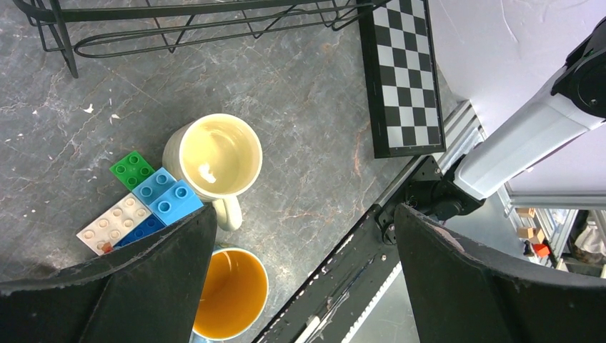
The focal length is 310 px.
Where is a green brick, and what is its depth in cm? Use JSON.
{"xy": [131, 169], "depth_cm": 32.2}
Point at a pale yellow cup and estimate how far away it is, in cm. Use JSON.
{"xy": [213, 153], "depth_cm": 40.2}
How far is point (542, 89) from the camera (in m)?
0.331
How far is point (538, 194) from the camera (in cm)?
75.9
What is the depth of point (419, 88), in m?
0.578
